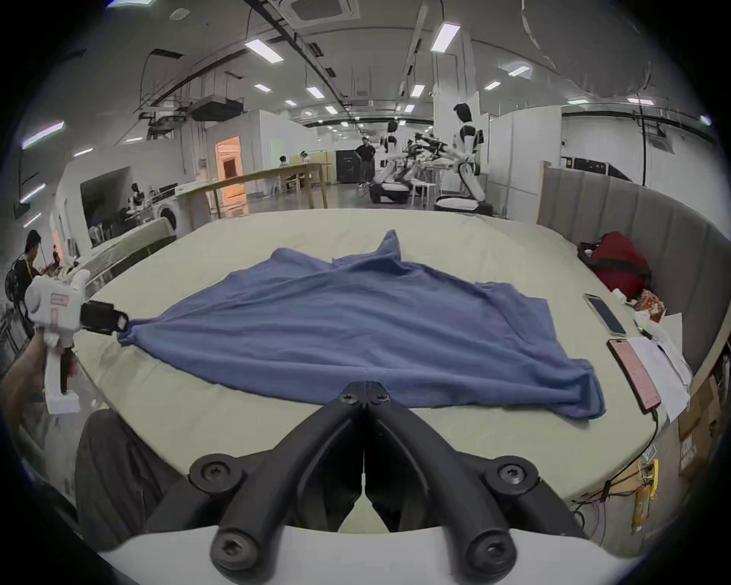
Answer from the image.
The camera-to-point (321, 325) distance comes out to 11.3 inches.
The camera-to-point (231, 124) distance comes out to 186.1 inches.
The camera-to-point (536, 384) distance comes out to 7.4 inches.
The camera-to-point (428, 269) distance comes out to 15.2 inches.
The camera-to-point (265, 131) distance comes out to 204.1 inches.
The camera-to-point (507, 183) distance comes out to 100.9 inches.
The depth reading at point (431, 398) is 7.7 inches.
